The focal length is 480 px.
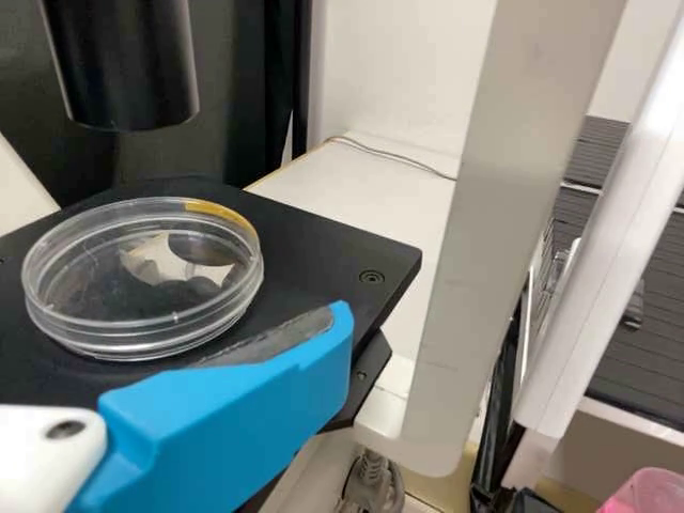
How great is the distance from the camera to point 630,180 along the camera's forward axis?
17.7 cm

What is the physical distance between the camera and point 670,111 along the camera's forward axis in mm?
166

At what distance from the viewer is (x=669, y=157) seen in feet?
0.55

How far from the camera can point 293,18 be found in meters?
0.98

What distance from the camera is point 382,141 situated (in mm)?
1060

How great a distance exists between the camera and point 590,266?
0.622ft

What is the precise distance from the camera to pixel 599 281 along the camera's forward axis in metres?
0.19

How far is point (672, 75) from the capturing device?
16.3 centimetres
